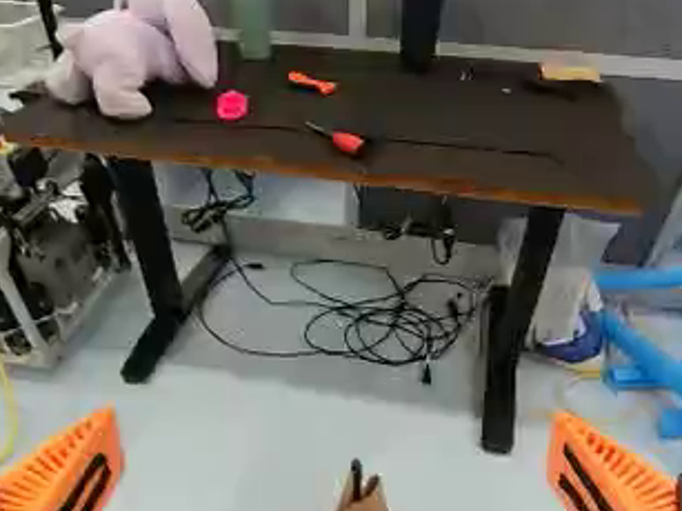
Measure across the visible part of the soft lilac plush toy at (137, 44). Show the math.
Real span ≈ 28.0 cm
Opposite edges: (48, 83), (205, 15)
Span in the image = √((205 − 48)² + (83 − 15)²) = 171 px
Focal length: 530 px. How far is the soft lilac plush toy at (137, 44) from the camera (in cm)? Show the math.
Distance from the camera = focal length × real span / span in the image = 530 × 28.0 / 171 = 86.8 cm
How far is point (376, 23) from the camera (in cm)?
122.1
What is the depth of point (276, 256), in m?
1.68
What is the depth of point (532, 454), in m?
1.14
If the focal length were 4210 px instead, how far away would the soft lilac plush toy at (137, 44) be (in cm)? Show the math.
Distance from the camera = focal length × real span / span in the image = 4210 × 28.0 / 171 = 689.4 cm
